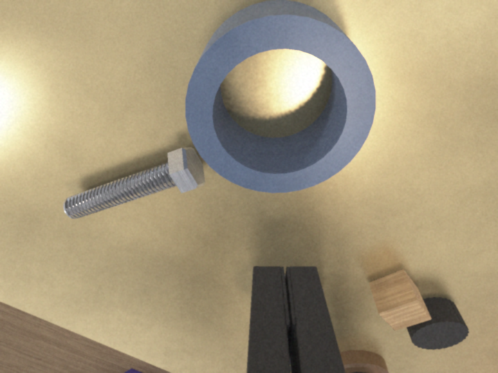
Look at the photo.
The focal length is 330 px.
> How far forward must the end effector still travel before its fingertips come level with the spot at pixel 440,244?
(A) 15.6 centimeters
(B) 10.3 centimeters
A
> You're trying to reach the cube. Move left or right?
(A) left
(B) right
B
> Tell me which way, left or right, the TCP should go for the roll of tape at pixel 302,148.
(A) left
(B) right
B
> Would lining up on the bolt mean heading right?
(A) Yes
(B) No
B
> Is the cap to the gripper's left or to its right?
(A) right
(B) left
A
